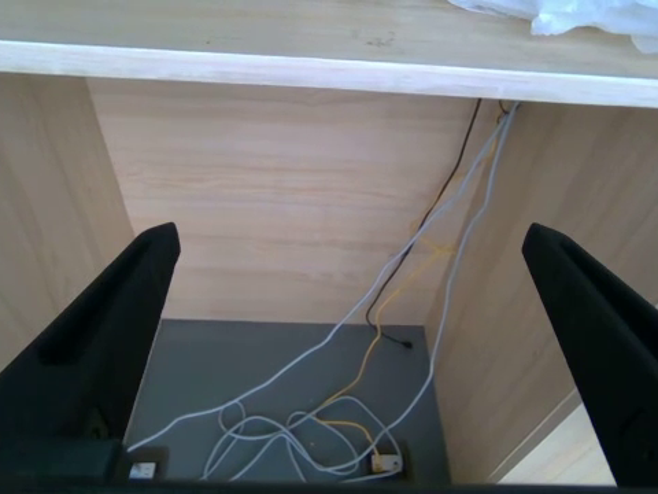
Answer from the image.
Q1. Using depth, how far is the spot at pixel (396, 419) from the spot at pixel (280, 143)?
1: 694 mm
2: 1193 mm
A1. 1: 694 mm

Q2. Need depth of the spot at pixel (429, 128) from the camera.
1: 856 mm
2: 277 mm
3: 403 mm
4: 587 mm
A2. 1: 856 mm

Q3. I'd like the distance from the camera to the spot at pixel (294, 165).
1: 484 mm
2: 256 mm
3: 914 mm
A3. 3: 914 mm

